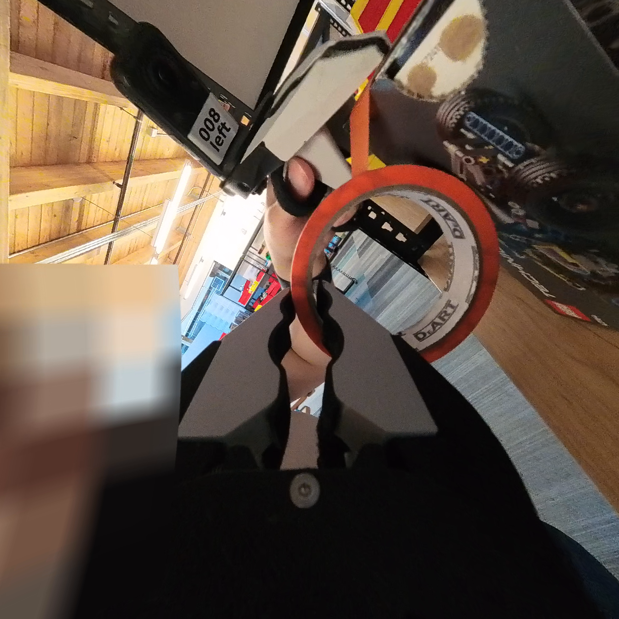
depth reading for the spot at pixel (595, 336)	6.3 in.
distance camera to the spot at pixel (615, 558)	31.8 in.
estimated 3D distance, the spot at pixel (469, 93) to the spot at pixel (595, 336)	6.8 in.
the spot at pixel (62, 240) camera depth	119.1 in.
proximity winner the spot at pixel (469, 93) vs the spot at pixel (380, 322)	The spot at pixel (469, 93).
Distance (the spot at pixel (238, 178), the spot at pixel (380, 322))	107.5 in.
straight-line distance the spot at pixel (293, 145) to the spot at pixel (615, 558)	57.2 in.
